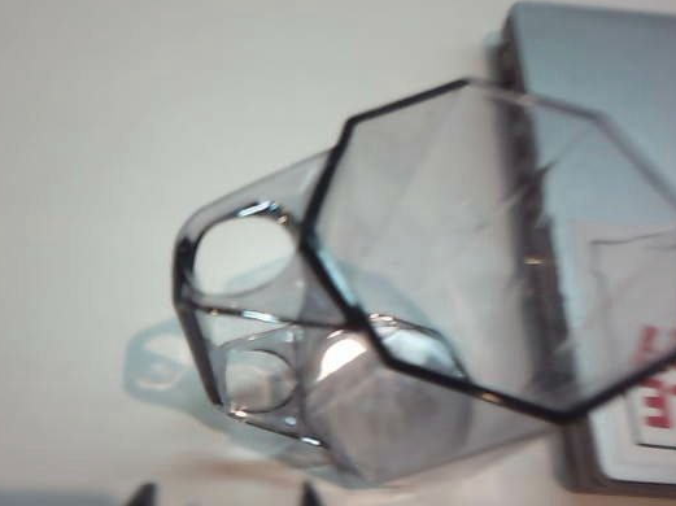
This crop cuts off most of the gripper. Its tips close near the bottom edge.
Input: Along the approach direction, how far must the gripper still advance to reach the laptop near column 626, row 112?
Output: 191 mm.
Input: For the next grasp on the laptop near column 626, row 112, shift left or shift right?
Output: Right.
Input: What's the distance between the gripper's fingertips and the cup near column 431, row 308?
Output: 146 mm.
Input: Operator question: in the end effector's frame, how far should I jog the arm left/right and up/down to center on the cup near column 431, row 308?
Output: Right by 63 mm, down by 42 mm.
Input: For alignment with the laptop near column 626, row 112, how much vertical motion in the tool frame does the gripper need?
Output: Up by 15 mm.
